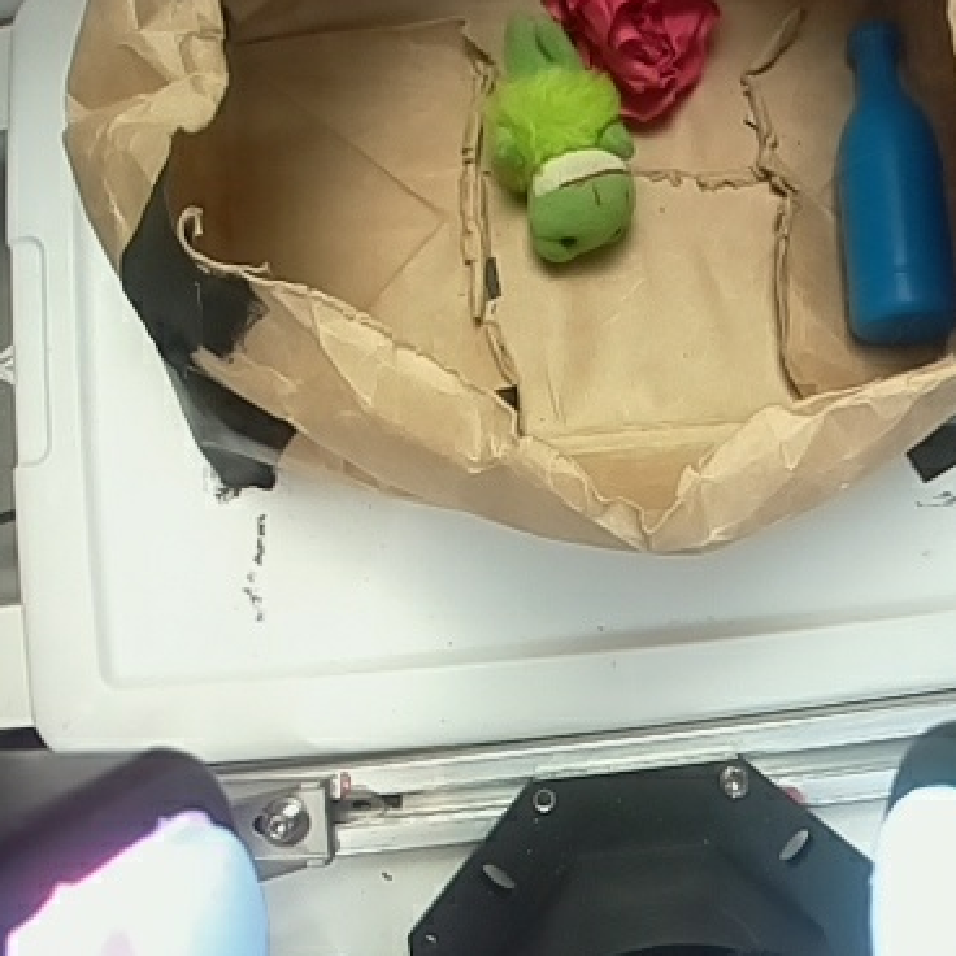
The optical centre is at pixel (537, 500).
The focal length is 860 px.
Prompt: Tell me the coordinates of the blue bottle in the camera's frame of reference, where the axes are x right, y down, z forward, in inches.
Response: (4.4, -3.6, 10.5)

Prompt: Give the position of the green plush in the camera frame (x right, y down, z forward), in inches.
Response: (0.3, -4.5, 10.7)

